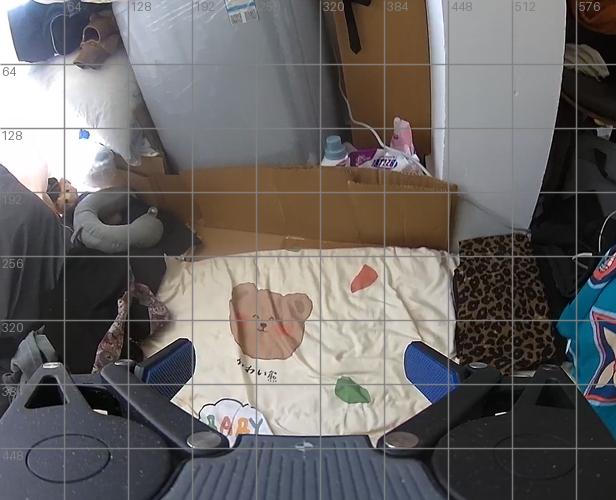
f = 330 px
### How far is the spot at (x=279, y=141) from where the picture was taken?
~81.5 cm.

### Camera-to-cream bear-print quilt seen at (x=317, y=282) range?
~80.1 cm.

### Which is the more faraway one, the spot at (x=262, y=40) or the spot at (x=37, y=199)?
The spot at (x=37, y=199).

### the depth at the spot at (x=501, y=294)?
~58.5 cm.

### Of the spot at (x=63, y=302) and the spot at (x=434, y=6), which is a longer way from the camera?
The spot at (x=63, y=302).

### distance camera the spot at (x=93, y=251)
~80.0 cm.

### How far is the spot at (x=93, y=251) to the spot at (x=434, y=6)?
~102.4 cm.

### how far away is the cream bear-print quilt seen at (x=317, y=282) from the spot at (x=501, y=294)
~42.0 cm.

